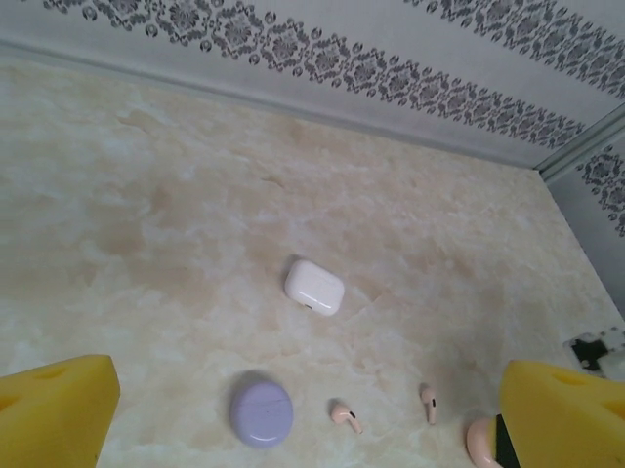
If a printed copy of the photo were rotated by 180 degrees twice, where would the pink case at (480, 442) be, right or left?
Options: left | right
right
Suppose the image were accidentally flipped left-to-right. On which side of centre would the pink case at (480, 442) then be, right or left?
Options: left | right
left
